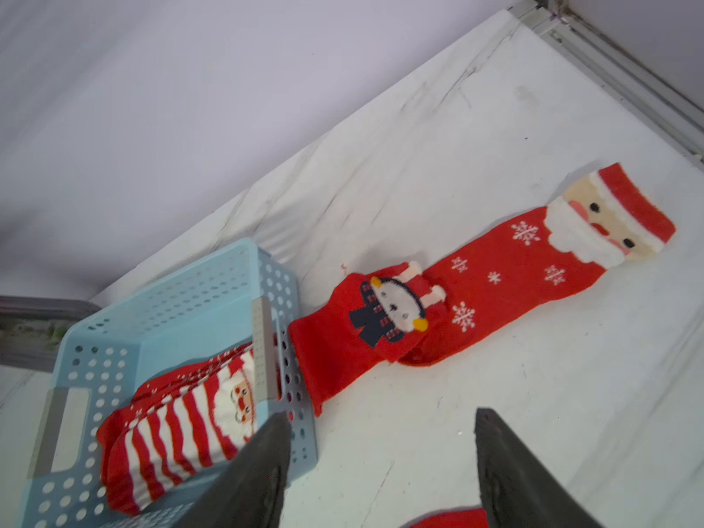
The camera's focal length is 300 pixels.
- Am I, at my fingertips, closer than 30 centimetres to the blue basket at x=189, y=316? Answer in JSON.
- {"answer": false}
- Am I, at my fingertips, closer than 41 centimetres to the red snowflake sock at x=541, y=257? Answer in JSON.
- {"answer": true}
